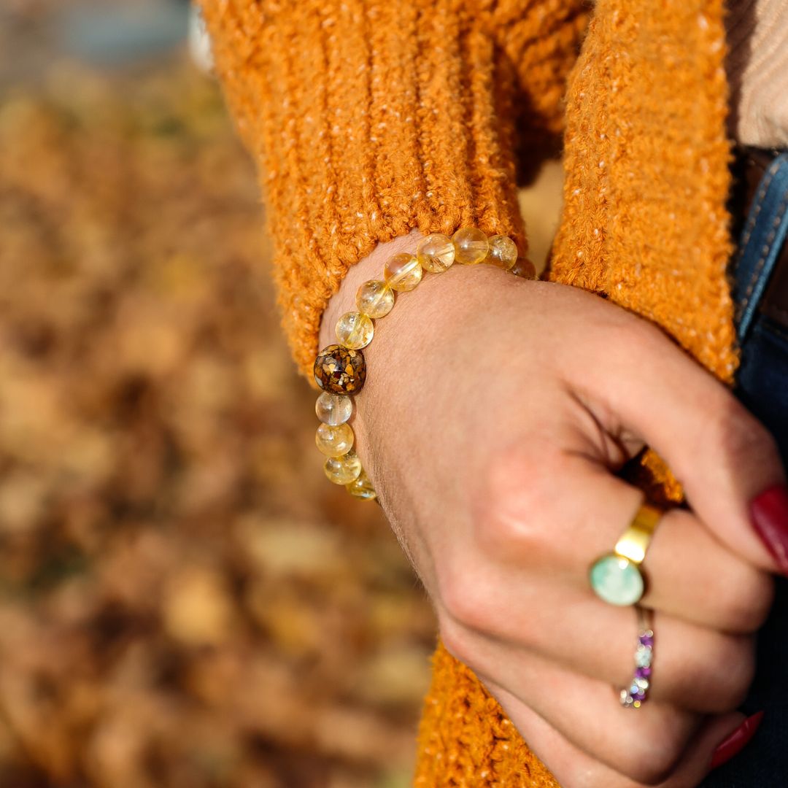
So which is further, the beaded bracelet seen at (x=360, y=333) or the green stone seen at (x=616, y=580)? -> the beaded bracelet
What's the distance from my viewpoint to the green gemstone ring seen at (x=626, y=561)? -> 242 millimetres
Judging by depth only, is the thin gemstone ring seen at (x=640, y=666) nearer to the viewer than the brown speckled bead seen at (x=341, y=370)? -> yes
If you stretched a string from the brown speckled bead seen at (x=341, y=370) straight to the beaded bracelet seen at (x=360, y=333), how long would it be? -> 9 millimetres
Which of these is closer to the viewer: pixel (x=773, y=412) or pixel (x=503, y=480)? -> pixel (x=503, y=480)
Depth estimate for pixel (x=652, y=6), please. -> 263 millimetres
